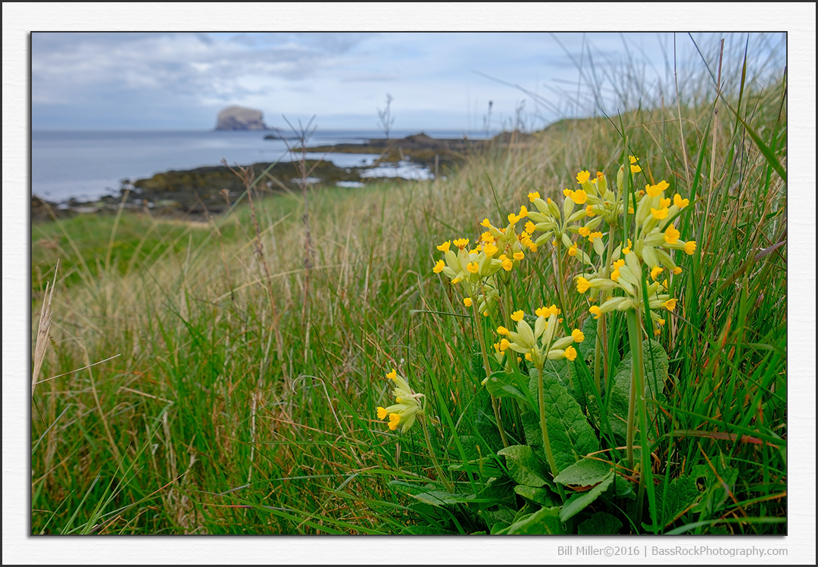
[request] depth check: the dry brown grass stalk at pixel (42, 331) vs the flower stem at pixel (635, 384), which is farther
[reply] dry brown grass stalk
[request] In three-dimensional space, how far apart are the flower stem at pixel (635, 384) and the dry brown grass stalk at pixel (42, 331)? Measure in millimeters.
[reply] 547
